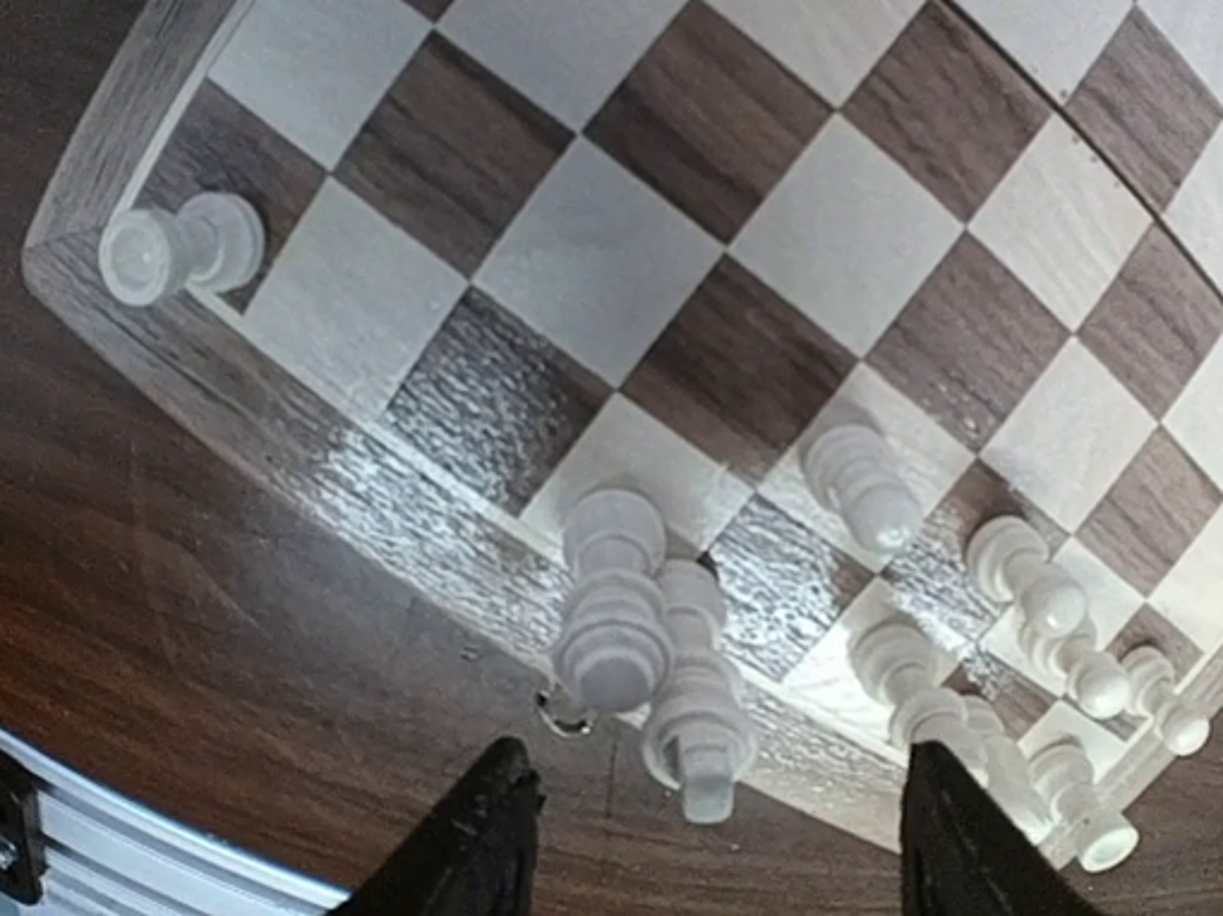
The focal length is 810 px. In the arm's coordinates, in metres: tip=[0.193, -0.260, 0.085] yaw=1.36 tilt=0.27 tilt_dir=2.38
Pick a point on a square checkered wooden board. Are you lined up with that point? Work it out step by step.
Square checkered wooden board: pixel (687, 111)
Going straight down, the gripper lands at: (721, 779)
Error right in the picture ~ 0.001 m
Error up in the picture ~ 0.085 m
Picture right, in the arm's axes = (cos(yaw), sin(yaw)) = (cos(1.36), sin(1.36)) = (0.209, 0.978)
Picture up, in the arm's axes = (-sin(yaw), cos(yaw)) = (-0.978, 0.209)
Move = error right * picture right + error up * picture up = 0.001 * (0.209, 0.978) + 0.085 * (-0.978, 0.209) = (-0.083, 0.019) m
Goal = tip + move = (0.193, -0.260) + (-0.083, 0.019) = (0.110, -0.241) m
Distance to move = sqrt((-0.083)**2 + 0.019**2) = 0.085 m
Lined up (within 0.02 m)? 0.085 >= 0.02, so no
